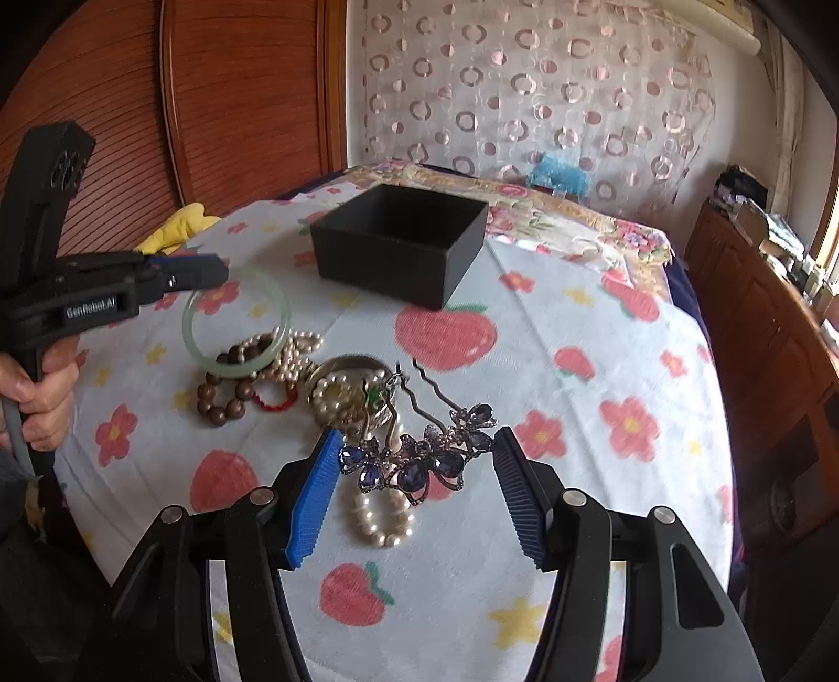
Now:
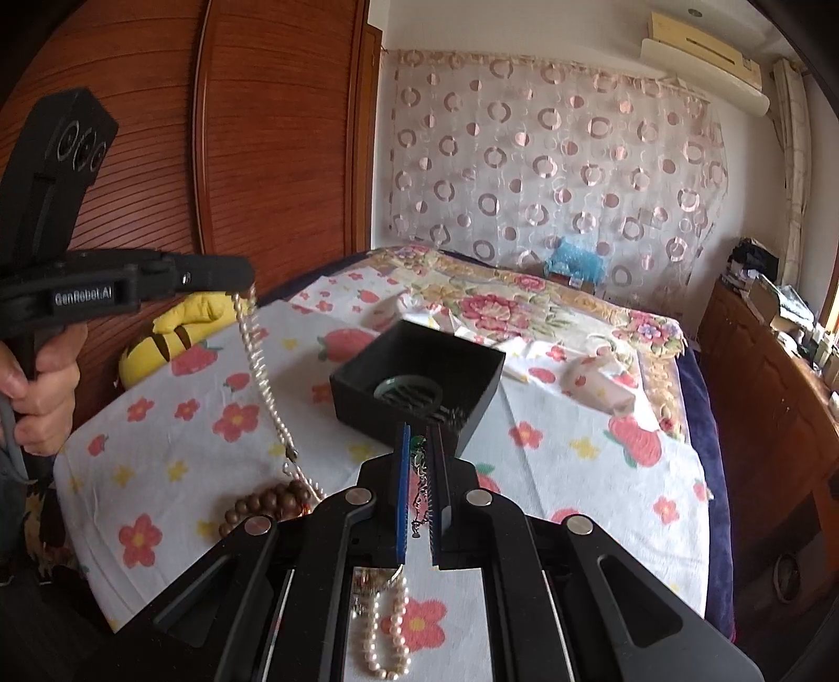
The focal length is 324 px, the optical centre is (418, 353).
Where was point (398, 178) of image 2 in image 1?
[372, 101]
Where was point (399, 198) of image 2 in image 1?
[374, 121]
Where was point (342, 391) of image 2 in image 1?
[325, 240]
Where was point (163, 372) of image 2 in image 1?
hidden
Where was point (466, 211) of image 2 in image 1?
[443, 128]
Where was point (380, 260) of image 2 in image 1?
[358, 176]
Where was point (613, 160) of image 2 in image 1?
[594, 80]
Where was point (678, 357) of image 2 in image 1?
[666, 265]
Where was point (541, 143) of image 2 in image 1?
[519, 62]
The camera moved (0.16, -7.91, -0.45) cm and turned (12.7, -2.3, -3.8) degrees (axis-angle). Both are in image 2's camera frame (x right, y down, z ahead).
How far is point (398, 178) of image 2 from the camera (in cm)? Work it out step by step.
Same point in image 1: (372, 101)
Lens distortion: too large to triangulate
Estimated depth ~ 208.5 cm
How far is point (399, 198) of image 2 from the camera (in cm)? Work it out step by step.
Same point in image 1: (374, 121)
Lens distortion: too large to triangulate
Estimated depth ~ 216.9 cm
